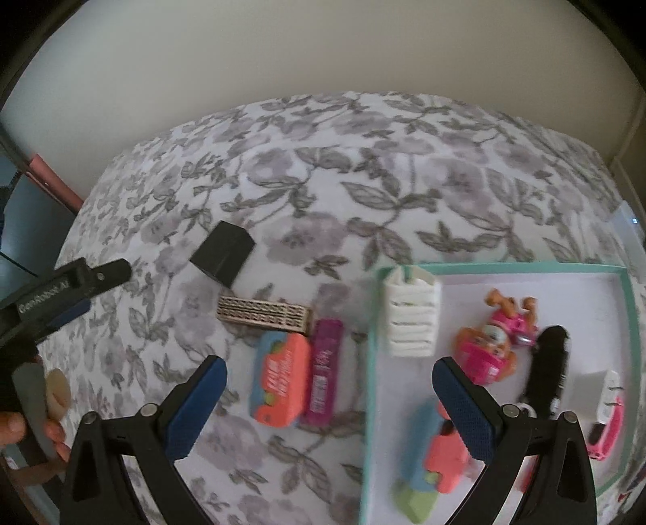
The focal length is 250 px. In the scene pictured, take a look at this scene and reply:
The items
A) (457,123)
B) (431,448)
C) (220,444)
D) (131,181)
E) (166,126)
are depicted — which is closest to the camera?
(431,448)

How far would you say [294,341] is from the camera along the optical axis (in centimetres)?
16.7

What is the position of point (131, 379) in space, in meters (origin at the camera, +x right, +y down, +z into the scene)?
(-0.225, 0.108, 0.202)

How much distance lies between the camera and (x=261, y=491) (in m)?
0.145

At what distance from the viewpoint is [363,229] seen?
209 millimetres

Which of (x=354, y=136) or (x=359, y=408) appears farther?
(x=354, y=136)

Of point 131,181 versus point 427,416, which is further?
point 131,181

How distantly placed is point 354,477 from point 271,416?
3.02 inches

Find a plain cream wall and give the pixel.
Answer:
[323, 53]

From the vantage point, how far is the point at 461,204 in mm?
200

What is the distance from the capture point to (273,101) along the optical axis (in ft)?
1.102

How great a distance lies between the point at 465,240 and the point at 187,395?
0.218 metres

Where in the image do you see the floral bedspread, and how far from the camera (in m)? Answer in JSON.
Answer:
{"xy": [283, 182], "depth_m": 0.251}

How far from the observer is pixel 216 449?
0.164 metres

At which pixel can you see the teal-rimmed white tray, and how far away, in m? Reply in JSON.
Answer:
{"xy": [525, 267], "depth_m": 0.143}

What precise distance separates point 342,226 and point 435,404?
0.527 feet

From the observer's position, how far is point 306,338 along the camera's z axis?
181 millimetres

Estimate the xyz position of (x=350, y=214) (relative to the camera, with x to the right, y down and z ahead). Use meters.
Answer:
(0.020, -0.063, 0.218)

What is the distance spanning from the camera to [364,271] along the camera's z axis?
0.197m

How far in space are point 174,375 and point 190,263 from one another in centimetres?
11.8
